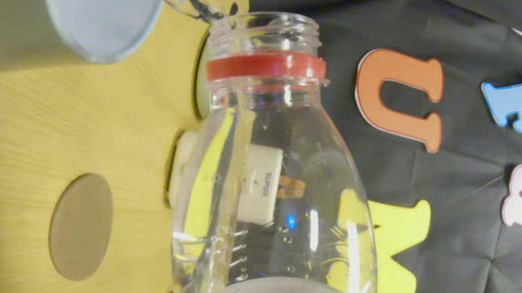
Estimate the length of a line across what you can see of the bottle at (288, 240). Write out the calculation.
True size ≈ 5.9 cm
Opposite edges: (171, 247), (373, 236)
Size in the image = sqrt((373 - 171)^2 + (247 - 236)^2) = 202 px
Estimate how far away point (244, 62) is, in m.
0.08
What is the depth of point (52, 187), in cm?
19.5
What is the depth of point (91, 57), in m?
0.08
